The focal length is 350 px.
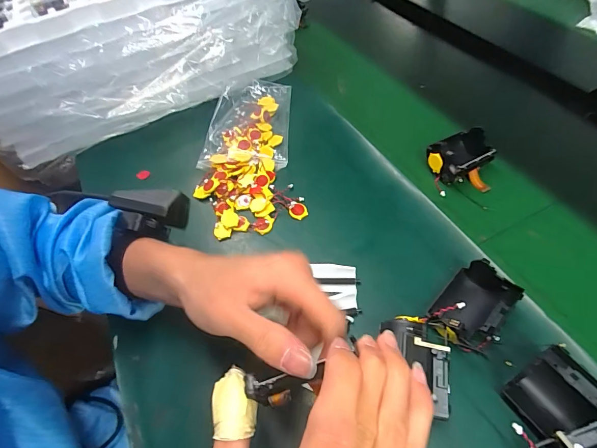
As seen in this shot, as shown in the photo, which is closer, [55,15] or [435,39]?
[55,15]

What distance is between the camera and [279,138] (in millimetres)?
486

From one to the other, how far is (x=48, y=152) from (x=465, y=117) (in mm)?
624

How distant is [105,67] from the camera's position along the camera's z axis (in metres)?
0.459

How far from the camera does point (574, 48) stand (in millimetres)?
645

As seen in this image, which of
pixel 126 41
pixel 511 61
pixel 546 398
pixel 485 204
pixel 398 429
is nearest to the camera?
pixel 398 429

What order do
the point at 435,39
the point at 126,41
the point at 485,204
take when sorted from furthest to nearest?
the point at 435,39 > the point at 126,41 > the point at 485,204

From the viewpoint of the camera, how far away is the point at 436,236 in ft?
1.187

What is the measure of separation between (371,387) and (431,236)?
22.6 centimetres

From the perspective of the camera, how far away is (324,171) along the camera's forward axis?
43.0 centimetres

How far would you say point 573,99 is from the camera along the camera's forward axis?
50.3cm

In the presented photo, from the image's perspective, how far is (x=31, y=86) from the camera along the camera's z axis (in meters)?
0.433

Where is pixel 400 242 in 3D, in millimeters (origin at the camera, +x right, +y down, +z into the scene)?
(107, 20, 369)

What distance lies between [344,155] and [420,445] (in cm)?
33.0

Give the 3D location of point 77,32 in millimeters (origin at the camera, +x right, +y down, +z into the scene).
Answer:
(-274, -237, 432)

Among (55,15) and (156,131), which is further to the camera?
(156,131)

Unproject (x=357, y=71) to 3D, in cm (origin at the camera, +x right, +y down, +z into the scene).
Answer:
(9.9, -25.7, 58.8)

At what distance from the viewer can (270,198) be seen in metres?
0.420

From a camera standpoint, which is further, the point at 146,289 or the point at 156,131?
the point at 156,131

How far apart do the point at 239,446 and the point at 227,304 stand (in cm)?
7.4

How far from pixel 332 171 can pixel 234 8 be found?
0.272 metres

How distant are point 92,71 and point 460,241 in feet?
1.617

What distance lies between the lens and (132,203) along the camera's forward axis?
315 mm
